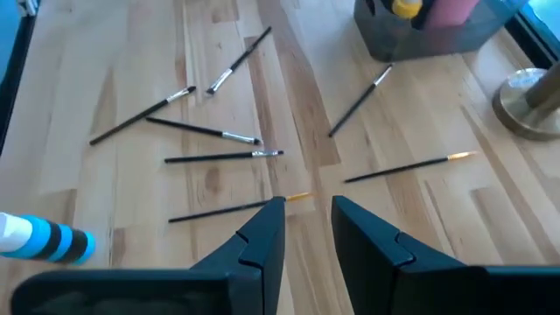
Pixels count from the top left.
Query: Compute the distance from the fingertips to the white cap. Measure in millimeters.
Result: 242
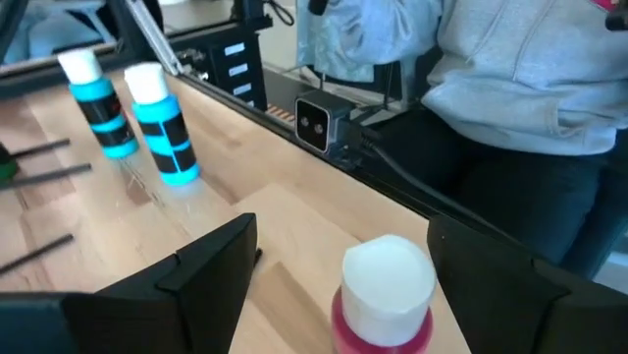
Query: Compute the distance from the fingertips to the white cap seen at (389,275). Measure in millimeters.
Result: 24
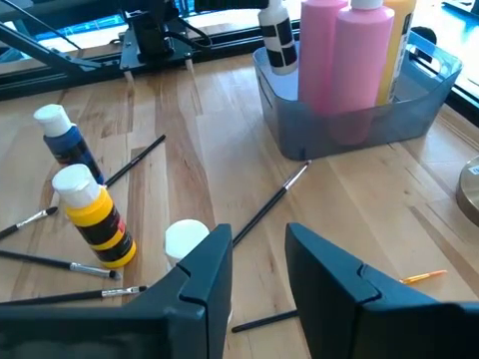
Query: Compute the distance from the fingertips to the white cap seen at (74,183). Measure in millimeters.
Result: 171
